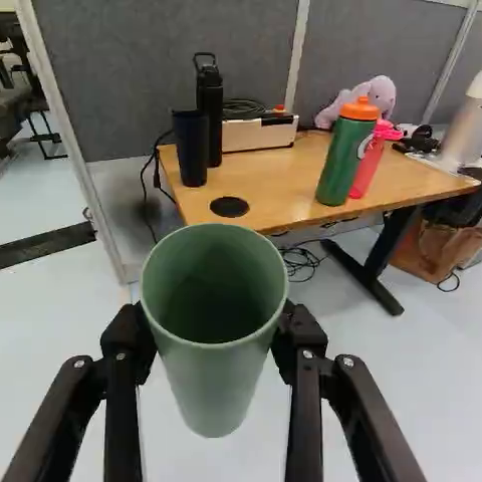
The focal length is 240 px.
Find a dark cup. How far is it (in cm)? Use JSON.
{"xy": [190, 123], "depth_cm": 53.3}
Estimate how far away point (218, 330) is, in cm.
21.3
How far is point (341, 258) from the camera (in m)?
1.400
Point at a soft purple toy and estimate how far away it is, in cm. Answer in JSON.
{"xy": [380, 89], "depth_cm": 82.8}
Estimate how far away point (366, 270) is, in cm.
124.8
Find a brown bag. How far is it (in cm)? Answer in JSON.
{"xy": [431, 250], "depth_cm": 126.0}
